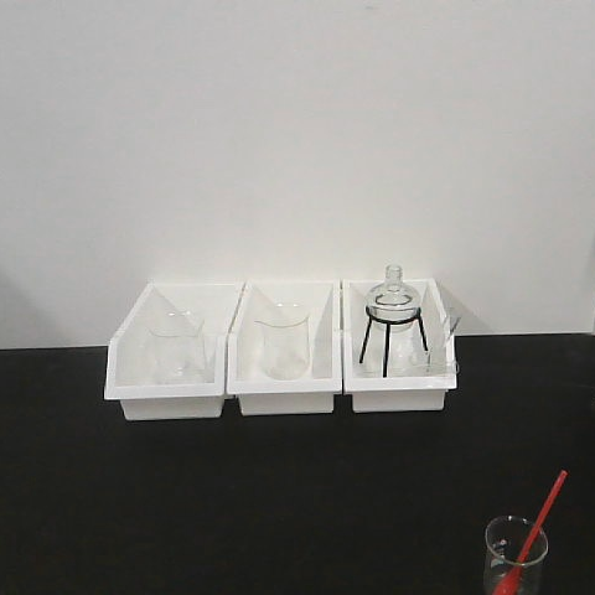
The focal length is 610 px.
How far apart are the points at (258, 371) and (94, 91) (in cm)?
47.6
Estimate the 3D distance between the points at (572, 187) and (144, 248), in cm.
69.1
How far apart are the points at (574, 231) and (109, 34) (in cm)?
75.9
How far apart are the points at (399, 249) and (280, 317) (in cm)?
22.7
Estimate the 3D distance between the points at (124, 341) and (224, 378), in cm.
16.0
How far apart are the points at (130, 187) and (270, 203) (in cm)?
21.5
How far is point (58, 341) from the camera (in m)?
1.03
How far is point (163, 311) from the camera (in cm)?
100.2
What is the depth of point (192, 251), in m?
0.98
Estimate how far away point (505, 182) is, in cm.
96.0
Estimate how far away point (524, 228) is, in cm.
98.8
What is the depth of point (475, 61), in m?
0.89
